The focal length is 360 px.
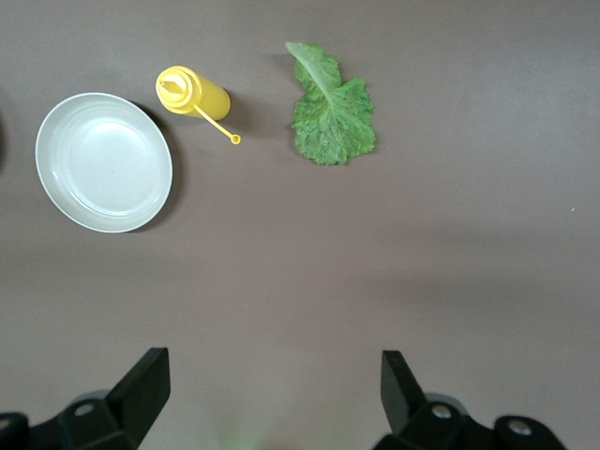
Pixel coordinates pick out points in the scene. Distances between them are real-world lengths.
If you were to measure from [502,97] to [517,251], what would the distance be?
0.223m

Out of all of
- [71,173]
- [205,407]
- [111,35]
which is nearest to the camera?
[111,35]

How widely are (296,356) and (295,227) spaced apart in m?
0.221

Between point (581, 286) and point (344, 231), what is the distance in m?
0.370

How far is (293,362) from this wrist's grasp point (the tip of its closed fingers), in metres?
0.469

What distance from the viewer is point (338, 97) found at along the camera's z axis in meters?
0.479

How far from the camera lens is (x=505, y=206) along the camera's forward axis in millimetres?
521

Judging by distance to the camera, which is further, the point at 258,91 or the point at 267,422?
the point at 267,422

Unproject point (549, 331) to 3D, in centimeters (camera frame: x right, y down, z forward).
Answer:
(38.9, 16.5, 56.5)

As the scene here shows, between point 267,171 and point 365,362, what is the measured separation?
1.140 ft

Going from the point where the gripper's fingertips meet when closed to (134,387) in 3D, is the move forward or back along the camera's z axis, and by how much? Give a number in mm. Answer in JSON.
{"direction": "back", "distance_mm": 45}

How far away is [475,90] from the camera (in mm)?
485

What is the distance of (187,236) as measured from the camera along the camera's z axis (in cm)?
56.0

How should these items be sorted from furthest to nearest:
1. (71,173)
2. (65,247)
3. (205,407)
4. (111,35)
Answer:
(205,407) → (65,247) → (71,173) → (111,35)

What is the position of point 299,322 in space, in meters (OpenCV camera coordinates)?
(-0.005, 0.155, 0.584)

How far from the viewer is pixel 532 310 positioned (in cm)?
55.8

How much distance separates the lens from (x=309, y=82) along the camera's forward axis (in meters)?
0.482

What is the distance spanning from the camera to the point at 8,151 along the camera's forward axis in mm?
542

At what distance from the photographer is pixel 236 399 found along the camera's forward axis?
0.628 m

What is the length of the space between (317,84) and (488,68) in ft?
0.753

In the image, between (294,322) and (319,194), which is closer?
(319,194)

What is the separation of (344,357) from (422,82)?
0.435 m

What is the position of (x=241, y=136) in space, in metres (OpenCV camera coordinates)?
(-0.087, -0.129, 0.519)

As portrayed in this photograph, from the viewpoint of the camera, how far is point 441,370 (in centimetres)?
59.2

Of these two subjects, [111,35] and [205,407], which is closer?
[111,35]

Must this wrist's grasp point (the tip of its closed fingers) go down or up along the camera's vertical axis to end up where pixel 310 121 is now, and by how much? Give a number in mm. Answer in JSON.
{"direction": "up", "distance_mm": 203}

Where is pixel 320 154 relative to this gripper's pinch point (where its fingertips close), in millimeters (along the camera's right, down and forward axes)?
(36, -161, 346)
